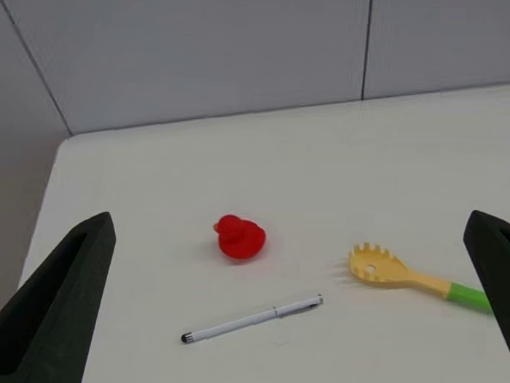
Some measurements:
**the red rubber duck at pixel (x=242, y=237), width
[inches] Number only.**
2.0

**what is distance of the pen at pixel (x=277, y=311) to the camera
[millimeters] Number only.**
450

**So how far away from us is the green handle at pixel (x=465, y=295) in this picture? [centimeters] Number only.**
43.1

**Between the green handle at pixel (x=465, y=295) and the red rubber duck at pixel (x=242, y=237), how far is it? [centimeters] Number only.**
22.1

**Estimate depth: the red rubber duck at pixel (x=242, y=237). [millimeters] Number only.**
482

